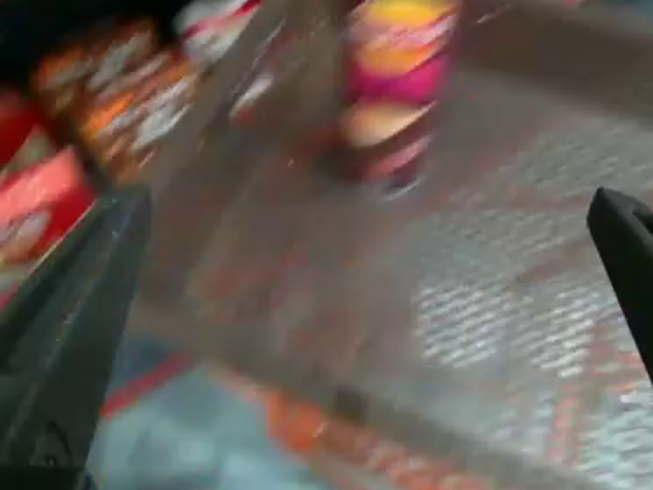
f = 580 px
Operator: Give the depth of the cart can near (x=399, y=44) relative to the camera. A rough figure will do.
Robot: approx. 28 centimeters
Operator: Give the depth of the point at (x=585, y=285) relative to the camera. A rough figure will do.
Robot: approx. 39 centimeters
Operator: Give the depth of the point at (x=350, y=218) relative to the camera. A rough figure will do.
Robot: approx. 40 centimeters
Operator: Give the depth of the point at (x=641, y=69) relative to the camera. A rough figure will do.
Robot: approx. 42 centimeters
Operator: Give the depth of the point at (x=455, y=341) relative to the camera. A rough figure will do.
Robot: approx. 37 centimeters
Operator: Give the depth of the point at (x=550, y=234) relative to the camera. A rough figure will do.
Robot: approx. 41 centimeters
